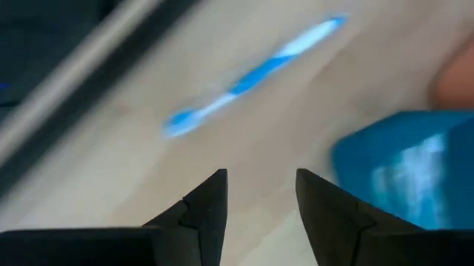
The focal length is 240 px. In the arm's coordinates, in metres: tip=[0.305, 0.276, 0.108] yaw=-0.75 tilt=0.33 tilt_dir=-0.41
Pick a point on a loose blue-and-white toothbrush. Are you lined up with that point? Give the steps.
Loose blue-and-white toothbrush: at (252, 74)
Spot straight below the gripper: (212, 129)
Offset right in the picture ~ 0.036 m
Offset up in the picture ~ 0.047 m
Picture right, in the arm's axes = (cos(yaw), sin(yaw)) = (cos(-0.75), sin(-0.75)) = (0.732, -0.682)
Picture up, in the arm's axes = (-sin(yaw), cos(yaw)) = (0.682, 0.732)
Move = offset right * picture right + offset up * picture up = 0.036 * (0.732, -0.682) + 0.047 * (0.682, 0.732) = (0.058, 0.010) m
Goal = tip + move = (0.305, 0.276) + (0.058, 0.010) = (0.363, 0.286) m
Distance to move = sqrt(0.058**2 + 0.010**2) = 0.059 m
Lined up (within 0.02 m)? 0.059 >= 0.02, so no
